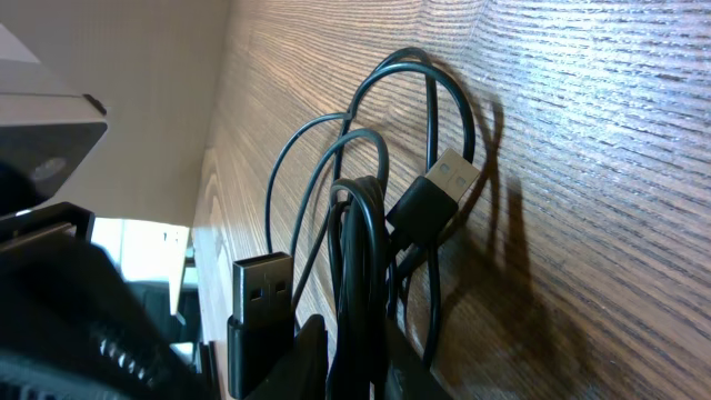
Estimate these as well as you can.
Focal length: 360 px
**need width of the USB plug at column 423, row 211**
1.4 centimetres

**What's the real length of the USB plug at column 423, row 211, longest dimension?**
3.1 centimetres

**How far does the USB plug at column 423, row 211 lie from the point of view of this shot?**
10.2 centimetres

